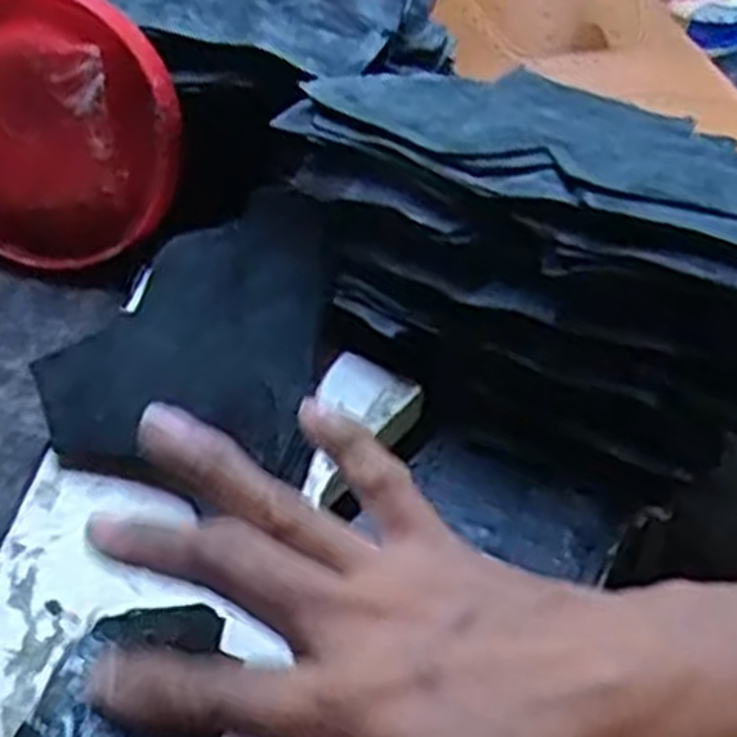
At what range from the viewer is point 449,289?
392 mm

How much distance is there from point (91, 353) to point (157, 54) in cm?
14.3

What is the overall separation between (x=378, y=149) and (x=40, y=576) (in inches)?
7.55

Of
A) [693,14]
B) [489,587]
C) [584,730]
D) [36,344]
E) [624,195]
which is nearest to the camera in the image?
[584,730]

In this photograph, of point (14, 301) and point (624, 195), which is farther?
point (14, 301)

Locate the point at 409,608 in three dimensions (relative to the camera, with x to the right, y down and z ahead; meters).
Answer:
(0.010, 0.060, 0.266)

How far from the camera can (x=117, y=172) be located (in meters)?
0.487

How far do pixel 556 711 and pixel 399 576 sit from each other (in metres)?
0.055

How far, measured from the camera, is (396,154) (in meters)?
0.398

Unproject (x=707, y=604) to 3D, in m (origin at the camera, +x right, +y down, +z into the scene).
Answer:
(0.090, 0.063, 0.277)

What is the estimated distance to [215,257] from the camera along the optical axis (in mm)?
441

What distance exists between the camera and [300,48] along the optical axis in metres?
0.480

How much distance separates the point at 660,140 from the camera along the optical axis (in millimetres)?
405

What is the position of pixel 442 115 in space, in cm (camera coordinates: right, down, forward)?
(2.9, -9.7, 42.0)

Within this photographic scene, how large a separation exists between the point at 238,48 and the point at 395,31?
0.070 m

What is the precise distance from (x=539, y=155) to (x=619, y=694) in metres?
0.211

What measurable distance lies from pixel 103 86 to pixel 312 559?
276mm

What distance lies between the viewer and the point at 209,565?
27.2cm

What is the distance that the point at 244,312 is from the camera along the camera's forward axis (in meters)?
0.427

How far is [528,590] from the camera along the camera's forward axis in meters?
0.278

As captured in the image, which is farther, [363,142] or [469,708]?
[363,142]

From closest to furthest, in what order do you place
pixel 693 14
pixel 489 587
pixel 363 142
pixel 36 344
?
pixel 489 587
pixel 363 142
pixel 36 344
pixel 693 14

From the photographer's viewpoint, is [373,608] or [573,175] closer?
[373,608]
